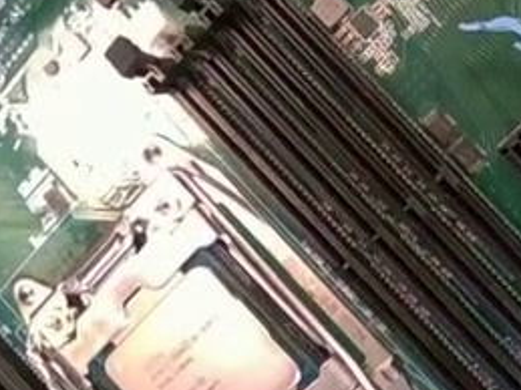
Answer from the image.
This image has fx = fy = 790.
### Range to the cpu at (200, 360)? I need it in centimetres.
20.0

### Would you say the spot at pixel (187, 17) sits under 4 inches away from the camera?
No

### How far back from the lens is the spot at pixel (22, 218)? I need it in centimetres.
22.2

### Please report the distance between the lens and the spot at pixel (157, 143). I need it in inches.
8.0

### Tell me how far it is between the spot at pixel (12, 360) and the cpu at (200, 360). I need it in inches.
2.4

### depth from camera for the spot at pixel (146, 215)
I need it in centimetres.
20.4

